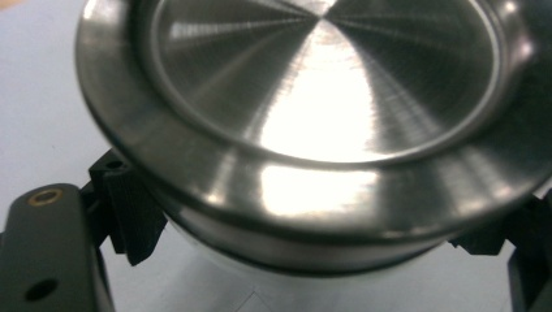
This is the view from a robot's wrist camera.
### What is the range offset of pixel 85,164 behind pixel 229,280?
3 cm.

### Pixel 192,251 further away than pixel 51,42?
No.

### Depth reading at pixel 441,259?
14 cm.

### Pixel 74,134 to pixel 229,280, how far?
13 cm.

